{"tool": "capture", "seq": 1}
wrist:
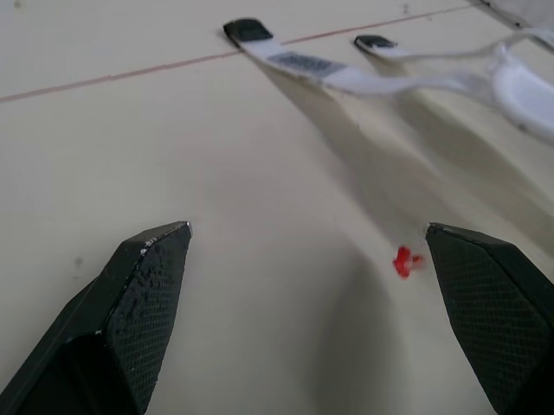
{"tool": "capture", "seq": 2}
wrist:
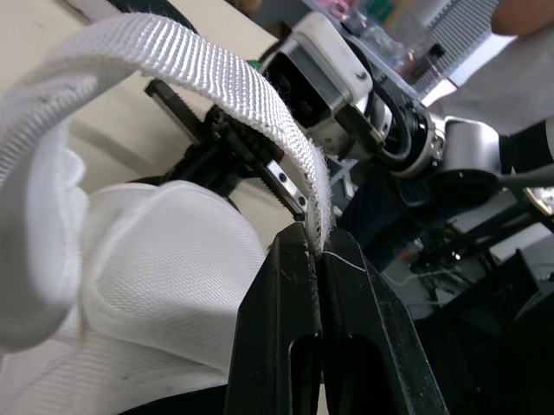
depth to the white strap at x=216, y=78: 6 cm.
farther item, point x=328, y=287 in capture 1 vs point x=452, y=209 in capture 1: Point x=452, y=209 in capture 1.
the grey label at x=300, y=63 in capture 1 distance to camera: 19 cm.
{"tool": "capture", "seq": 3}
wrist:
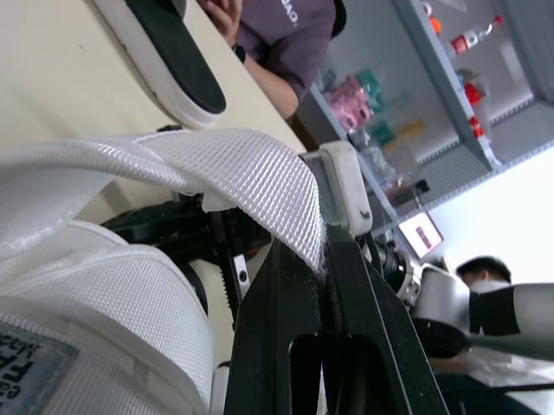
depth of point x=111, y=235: 12 cm.
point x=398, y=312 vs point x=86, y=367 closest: Point x=398, y=312.
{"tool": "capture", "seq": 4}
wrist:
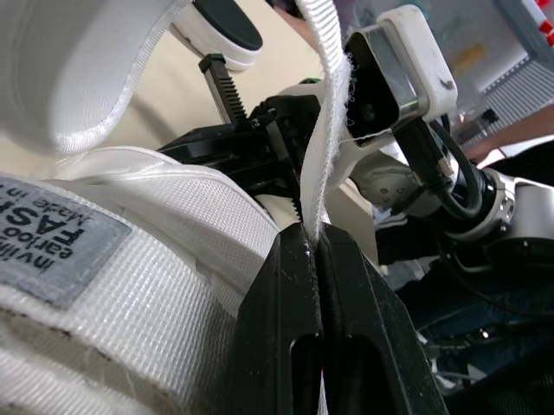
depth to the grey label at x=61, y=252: 6 cm.
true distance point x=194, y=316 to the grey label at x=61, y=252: 3 cm.
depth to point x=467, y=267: 32 cm.
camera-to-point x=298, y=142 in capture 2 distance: 7 cm.
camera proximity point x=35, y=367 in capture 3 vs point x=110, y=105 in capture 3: Point x=35, y=367 in capture 3.
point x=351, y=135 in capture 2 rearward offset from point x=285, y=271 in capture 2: 11 cm.
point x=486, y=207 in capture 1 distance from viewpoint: 15 cm.
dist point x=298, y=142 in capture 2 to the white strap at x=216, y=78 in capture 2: 2 cm.
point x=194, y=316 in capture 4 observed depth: 7 cm.
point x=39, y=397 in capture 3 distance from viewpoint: 7 cm.
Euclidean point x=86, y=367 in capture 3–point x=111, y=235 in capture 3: 5 cm.
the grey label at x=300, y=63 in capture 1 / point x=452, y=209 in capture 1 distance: 11 cm.
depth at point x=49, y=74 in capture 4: 8 cm.
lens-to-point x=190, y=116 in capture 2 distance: 21 cm.
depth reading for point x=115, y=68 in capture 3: 27 cm.
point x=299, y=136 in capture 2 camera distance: 8 cm.
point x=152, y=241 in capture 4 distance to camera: 7 cm.
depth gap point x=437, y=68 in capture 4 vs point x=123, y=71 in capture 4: 3 cm.
